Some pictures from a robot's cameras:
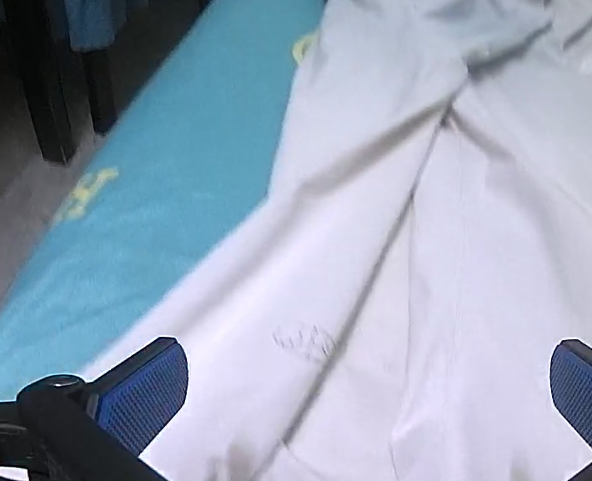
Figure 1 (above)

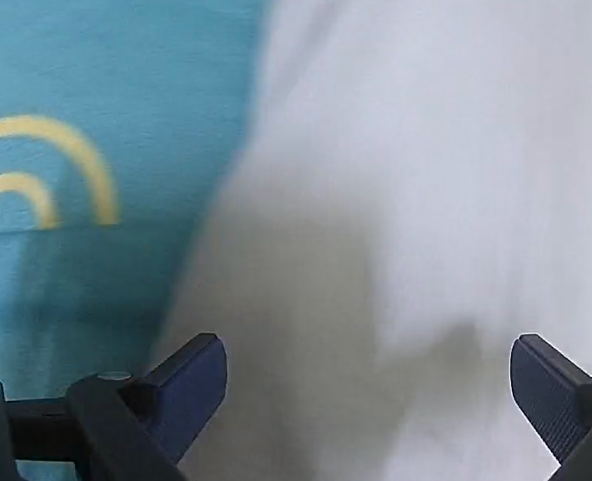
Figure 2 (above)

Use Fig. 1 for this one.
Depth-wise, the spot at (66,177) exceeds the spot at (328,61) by 52 cm.
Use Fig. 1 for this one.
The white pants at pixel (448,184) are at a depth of 35 cm.
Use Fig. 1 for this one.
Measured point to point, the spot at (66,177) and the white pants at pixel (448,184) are 76 cm apart.
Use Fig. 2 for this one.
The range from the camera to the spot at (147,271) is 18 cm.
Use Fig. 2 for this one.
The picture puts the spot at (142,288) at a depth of 18 cm.
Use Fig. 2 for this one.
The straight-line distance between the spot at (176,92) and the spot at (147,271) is 6 cm.
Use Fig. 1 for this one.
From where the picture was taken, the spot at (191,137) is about 40 cm away.
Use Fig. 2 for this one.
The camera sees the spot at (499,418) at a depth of 21 cm.
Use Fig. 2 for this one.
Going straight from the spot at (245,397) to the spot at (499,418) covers 9 cm.
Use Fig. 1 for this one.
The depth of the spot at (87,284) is 31 cm.
